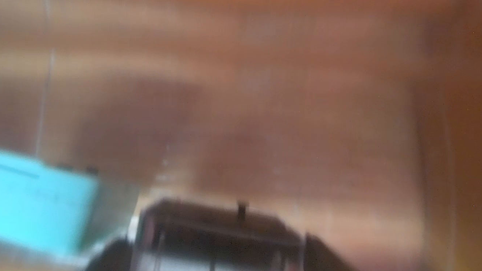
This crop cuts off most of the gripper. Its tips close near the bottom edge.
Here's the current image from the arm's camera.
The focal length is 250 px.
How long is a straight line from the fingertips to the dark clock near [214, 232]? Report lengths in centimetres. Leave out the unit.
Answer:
1.8
